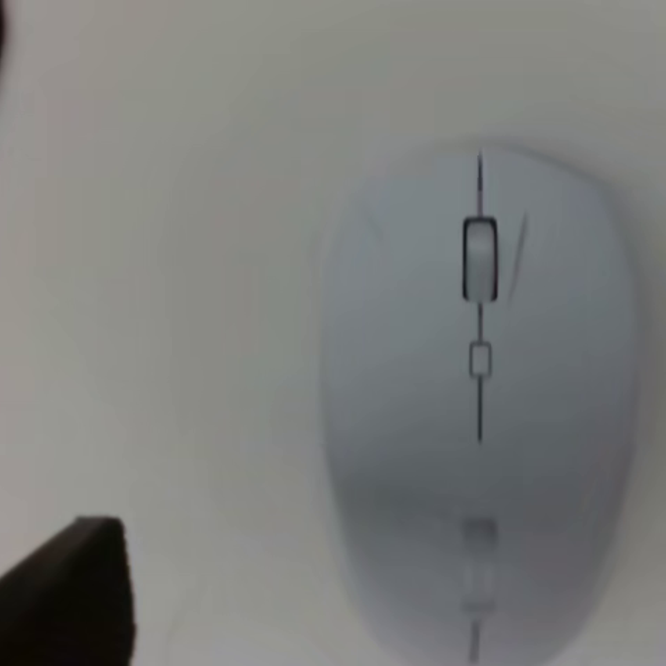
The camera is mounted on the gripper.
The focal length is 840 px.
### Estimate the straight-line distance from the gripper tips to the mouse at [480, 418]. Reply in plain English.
The mouse at [480, 418] sits 53 mm from the gripper's fingertips.

